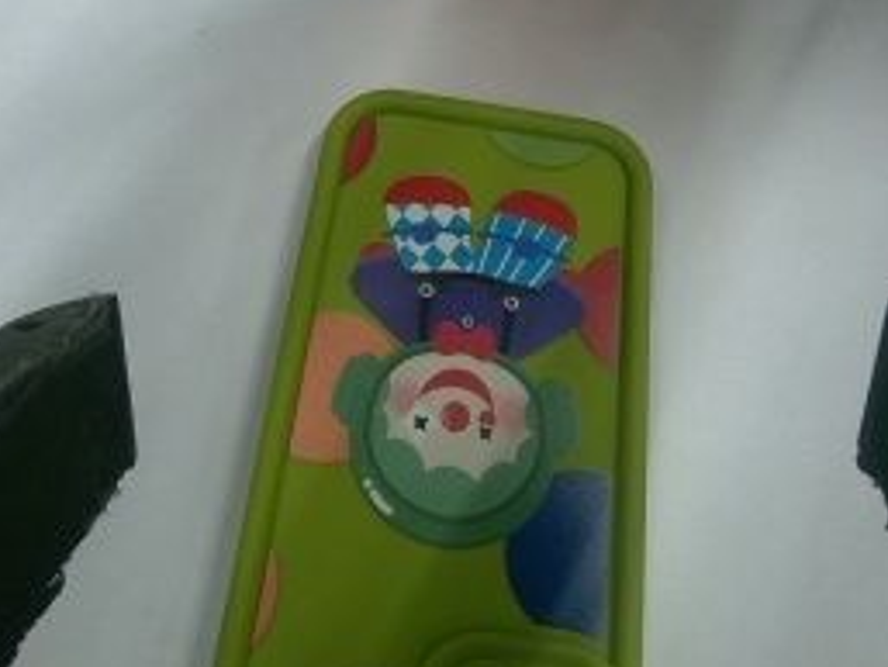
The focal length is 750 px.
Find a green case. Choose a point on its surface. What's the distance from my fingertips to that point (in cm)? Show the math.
Where the fingertips would meet: at (492, 323), depth ≈ 11.4 cm
Green case: at (440, 554), depth ≈ 13.8 cm
Forward = object depth − fingertip depth = 13.8 − 11.4 = 2.4 cm
Right of the fingertips ≈ -0.7 cm
Down from the fingertips ≈ 4.4 cm
Distance = √(forward² + right² + down²) = √(2.4² + (-0.7)² + 4.4²) = 5.1 cm
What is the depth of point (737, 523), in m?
0.16
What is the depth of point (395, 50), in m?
0.19
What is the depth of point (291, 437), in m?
0.14
